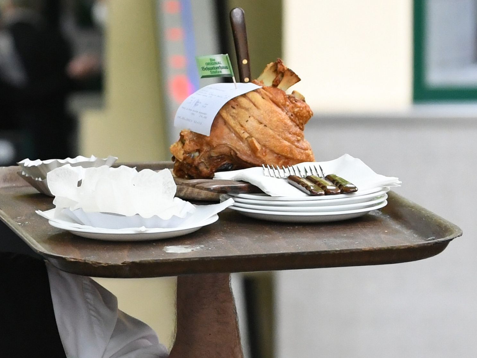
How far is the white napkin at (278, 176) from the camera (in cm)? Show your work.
Opposite edges: (215, 174), (399, 183)
True size ~ 27.4 cm
Size in pixels = sqrt((399 - 215)**2 + (183 - 174)**2) = 184 px
Focal length ~ 3320 px
Depth = focal length * true size / size in pixels = 3320 * 27.4 / 184 = 494.4 cm
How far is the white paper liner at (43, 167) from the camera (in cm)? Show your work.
Opposite edges: (18, 165), (116, 159)
True size ~ 15.9 cm
Size in pixels = sqrt((116 - 18)**2 + (165 - 159)**2) = 98 px
Depth = focal length * true size / size in pixels = 3320 * 15.9 / 98 = 538.7 cm
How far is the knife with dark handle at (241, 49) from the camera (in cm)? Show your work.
Opposite edges: (236, 7), (246, 82)
True size ~ 12.5 cm
Size in pixels = sqrt((246 - 236)**2 + (82 - 7)**2) = 76 px
Depth = focal length * true size / size in pixels = 3320 * 12.5 / 76 = 546.1 cm
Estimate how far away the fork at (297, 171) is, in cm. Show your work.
Opposite edges: (262, 172), (323, 168)
True size ~ 9.1 cm
Size in pixels = sqrt((323 - 262)**2 + (172 - 168)**2) = 61 px
Depth = focal length * true size / size in pixels = 3320 * 9.1 / 61 = 495.3 cm
